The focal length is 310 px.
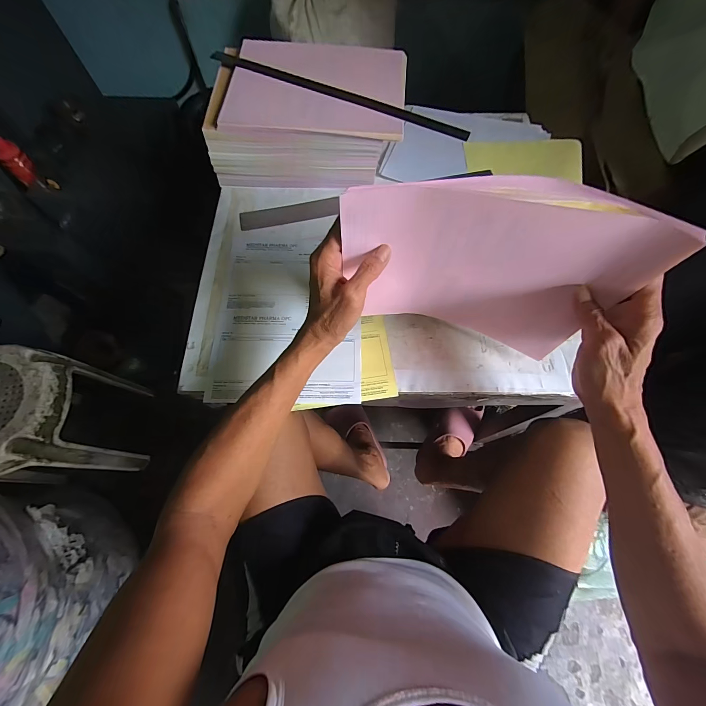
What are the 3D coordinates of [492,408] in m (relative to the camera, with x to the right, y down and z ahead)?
(0.375, 0.150, 0.847)

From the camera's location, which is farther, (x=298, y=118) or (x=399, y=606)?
(x=298, y=118)

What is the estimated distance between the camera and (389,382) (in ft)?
1.43

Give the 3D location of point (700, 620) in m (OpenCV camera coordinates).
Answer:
(0.287, 0.221, 0.260)

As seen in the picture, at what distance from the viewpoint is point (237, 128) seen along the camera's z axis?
18.95 inches

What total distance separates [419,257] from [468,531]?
0.44m

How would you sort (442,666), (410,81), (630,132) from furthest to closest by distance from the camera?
(410,81) → (630,132) → (442,666)

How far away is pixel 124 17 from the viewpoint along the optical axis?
1.09 metres

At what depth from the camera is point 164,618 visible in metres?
0.21

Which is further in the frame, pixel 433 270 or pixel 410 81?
pixel 410 81

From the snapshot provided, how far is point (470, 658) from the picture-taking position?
24.2 cm

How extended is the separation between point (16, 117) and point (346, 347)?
1.30 metres

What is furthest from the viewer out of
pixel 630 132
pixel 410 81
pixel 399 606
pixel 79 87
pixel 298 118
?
pixel 410 81

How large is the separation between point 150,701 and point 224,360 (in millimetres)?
337

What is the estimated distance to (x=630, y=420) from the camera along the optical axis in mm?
285

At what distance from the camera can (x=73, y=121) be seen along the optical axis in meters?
1.05

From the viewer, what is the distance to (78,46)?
1111 mm

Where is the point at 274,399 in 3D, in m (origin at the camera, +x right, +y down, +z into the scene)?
(-0.082, 0.049, 0.329)

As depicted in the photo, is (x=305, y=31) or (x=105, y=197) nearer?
(x=305, y=31)

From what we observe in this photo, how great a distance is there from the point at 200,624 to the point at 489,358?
0.42m

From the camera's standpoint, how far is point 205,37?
115.7 centimetres

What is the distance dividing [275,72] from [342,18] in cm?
60.8

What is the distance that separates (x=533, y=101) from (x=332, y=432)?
101.8cm
